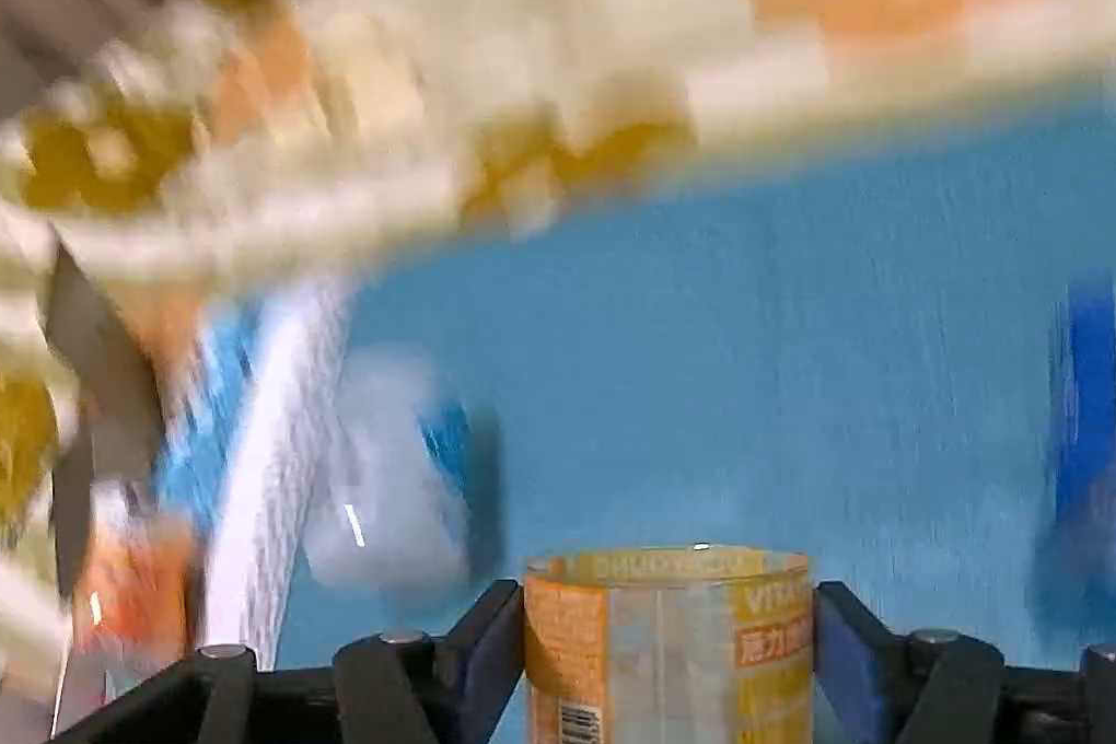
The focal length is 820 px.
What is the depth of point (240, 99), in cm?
108.5
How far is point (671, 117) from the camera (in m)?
0.678
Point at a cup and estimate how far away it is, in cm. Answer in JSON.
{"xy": [667, 686], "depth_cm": 11.2}
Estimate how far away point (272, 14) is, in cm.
124.4
